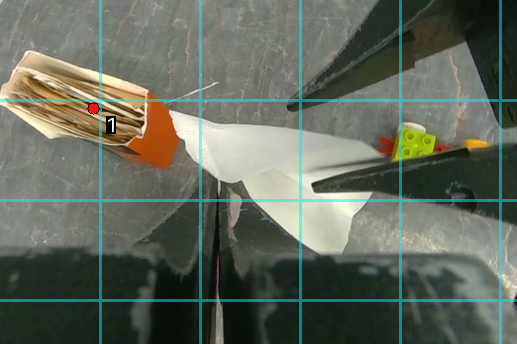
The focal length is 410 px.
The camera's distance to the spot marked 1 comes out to 36.6 cm.
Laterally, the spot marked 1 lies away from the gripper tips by 11.6 cm left.
